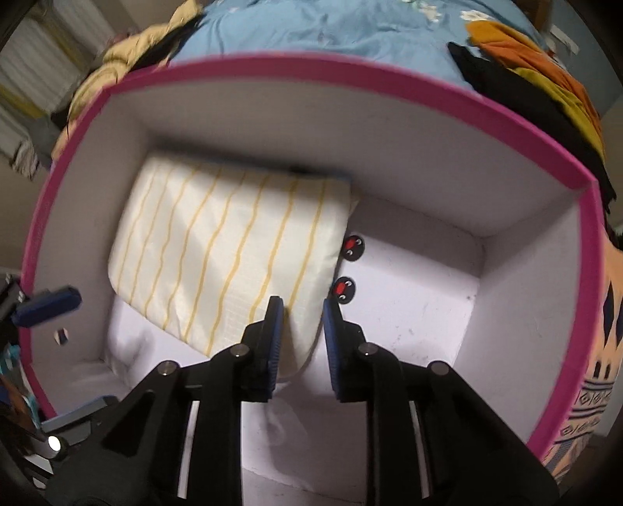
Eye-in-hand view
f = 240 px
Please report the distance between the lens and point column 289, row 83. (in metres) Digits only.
0.081
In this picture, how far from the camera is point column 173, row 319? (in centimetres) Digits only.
14.2
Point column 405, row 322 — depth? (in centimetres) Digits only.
13.5
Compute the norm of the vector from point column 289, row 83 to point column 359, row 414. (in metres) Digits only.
0.187
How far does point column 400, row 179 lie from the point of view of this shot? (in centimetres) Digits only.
11.9
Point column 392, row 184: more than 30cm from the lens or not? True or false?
False.
